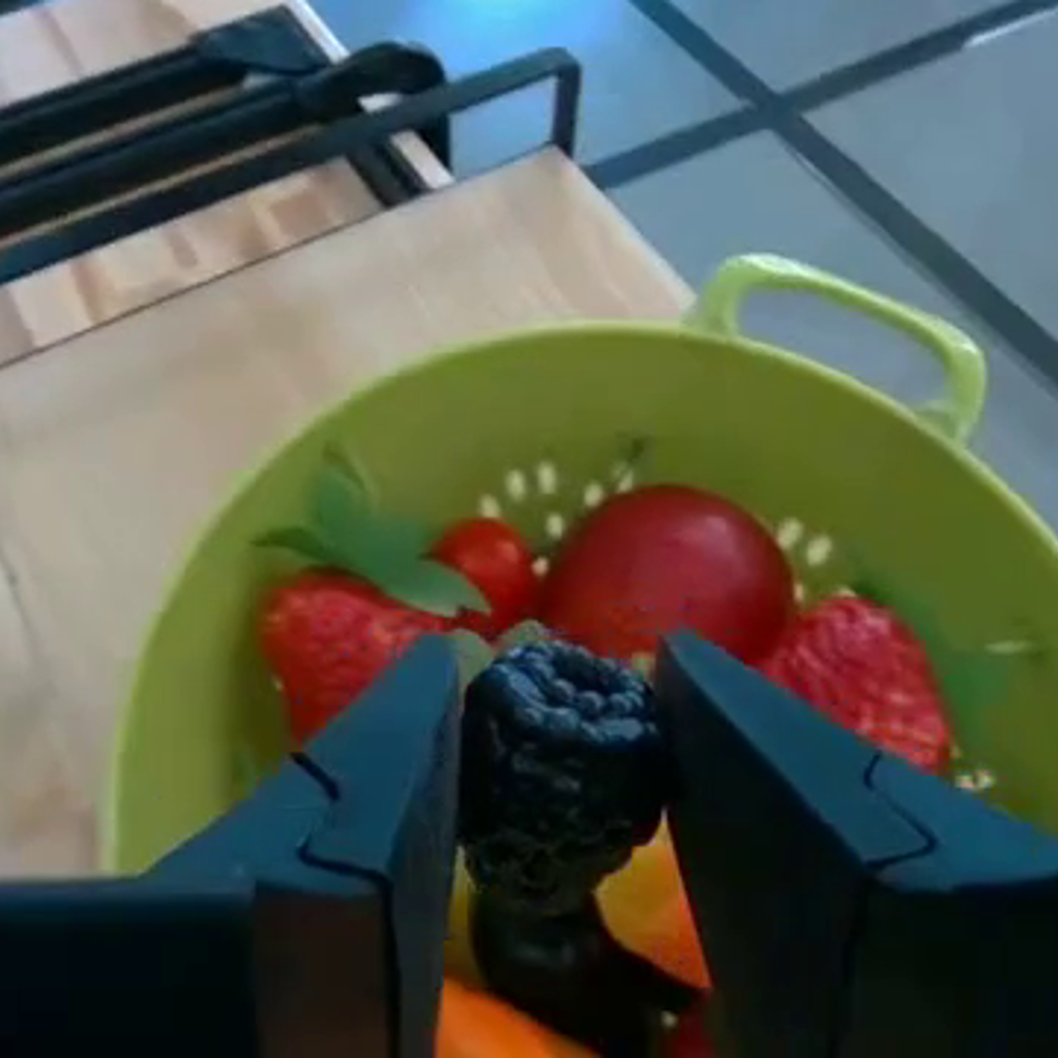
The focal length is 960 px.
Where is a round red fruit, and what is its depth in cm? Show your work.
Position in the image: (671, 559)
Opposite edges: (552, 567), (790, 577)
Size in the image = sqrt((790 - 552)**2 + (577 - 567)**2) = 238 px
True size ~ 4.1 cm
Distance = focal length * true size / size in the image = 960 * 4.1 / 238 = 16.5 cm
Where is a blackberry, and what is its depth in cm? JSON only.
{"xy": [565, 745], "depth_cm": 9.5}
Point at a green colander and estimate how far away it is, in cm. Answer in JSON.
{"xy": [506, 430], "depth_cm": 18.0}
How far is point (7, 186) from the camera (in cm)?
48.4
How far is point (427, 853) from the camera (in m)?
0.066
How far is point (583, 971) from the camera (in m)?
0.129
